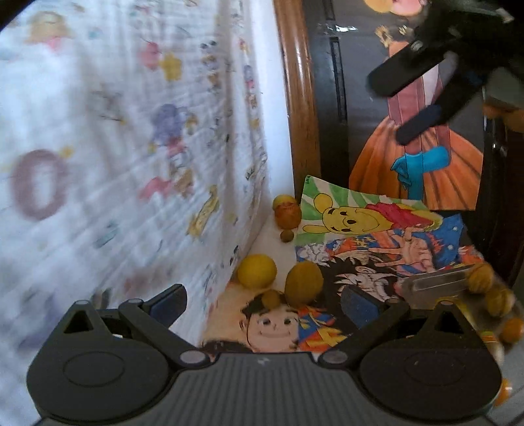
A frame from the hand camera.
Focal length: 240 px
Suppose a depth sensor read the orange fruit at <287, 215> as exactly as far away as the yellow-brown oval fruit at <304, 283>, and the reading for the yellow-brown oval fruit at <304, 283> was accurate. Was the reading for the orange fruit at <287, 215> too high or too low?
Too low.

If the camera fired its flash, would the yellow-brown oval fruit at <304, 283> catch less of that light than the orange fruit at <287, 215>?
No.

Which of the orange fruit at <287, 215> or the wooden post at <300, 98> sits with a smaller gap to the image's lower border?
The orange fruit.

